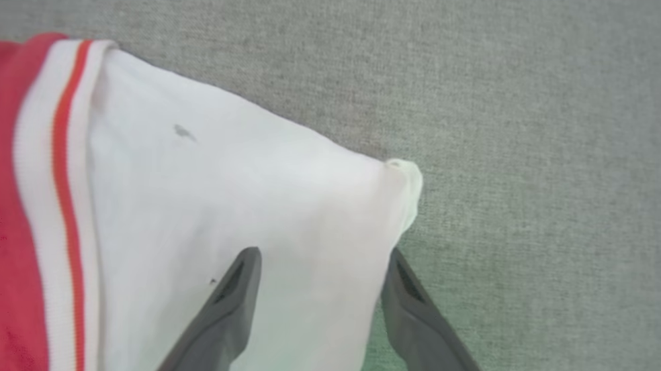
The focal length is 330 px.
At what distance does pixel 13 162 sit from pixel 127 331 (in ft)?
0.20

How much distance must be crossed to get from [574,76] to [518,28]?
33mm

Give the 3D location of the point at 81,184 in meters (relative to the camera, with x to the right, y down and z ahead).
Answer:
(-0.078, 0.000, 0.098)

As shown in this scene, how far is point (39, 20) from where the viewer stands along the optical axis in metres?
0.12

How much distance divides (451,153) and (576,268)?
0.07m

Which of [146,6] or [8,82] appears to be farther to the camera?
[146,6]

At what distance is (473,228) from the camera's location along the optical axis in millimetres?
128

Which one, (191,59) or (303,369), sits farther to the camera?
(191,59)

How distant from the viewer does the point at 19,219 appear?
0.307ft

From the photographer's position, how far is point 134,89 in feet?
0.36

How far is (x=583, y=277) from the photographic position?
134 millimetres

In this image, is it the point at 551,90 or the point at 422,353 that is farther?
the point at 551,90

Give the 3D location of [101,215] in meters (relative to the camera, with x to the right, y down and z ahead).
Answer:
(-0.073, 0.010, 0.100)

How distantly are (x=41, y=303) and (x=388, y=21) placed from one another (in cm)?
16.0

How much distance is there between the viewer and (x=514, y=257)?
0.423 feet

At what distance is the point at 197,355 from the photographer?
6.8cm

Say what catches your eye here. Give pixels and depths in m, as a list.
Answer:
- garment (217, 179): 0.106 m

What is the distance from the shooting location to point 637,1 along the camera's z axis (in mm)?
183
